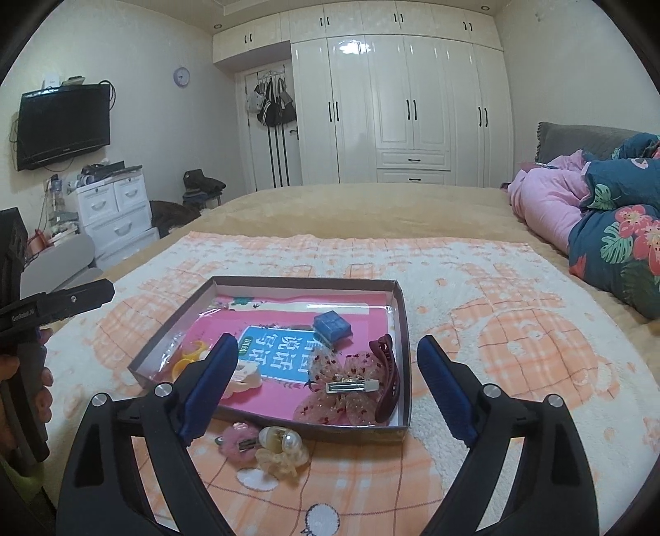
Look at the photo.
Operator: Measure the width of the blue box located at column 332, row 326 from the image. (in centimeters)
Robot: 3.6 cm wide.
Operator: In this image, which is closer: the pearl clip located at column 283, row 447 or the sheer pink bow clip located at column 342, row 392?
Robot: The pearl clip is nearer.
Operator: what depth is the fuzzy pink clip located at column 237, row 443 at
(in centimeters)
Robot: Looks like 15.8 cm.
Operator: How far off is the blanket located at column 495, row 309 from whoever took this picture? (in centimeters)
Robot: 31.1 cm.
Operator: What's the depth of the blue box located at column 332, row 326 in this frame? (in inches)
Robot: The depth is 11.4 in.
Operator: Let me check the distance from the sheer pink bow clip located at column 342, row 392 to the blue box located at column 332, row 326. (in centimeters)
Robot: They're about 9.5 cm apart.
